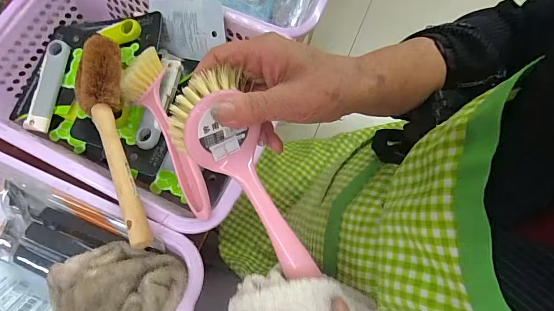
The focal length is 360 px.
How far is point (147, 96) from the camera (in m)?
0.36
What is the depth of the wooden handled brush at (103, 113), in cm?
35.5
